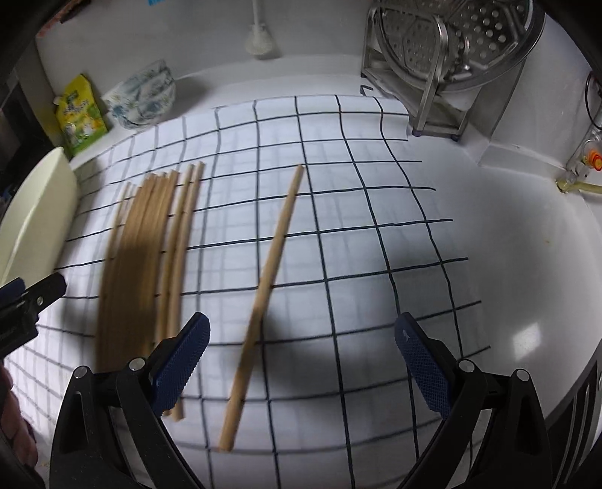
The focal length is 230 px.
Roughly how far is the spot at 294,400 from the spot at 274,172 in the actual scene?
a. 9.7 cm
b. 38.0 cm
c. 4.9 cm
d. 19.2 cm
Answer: d
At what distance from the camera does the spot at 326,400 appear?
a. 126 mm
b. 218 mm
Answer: a
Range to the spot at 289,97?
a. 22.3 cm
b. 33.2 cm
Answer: a
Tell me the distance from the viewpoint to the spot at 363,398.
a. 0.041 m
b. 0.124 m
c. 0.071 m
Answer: b
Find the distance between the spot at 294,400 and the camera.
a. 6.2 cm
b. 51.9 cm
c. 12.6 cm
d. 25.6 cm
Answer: c
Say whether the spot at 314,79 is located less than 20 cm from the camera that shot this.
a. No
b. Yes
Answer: a
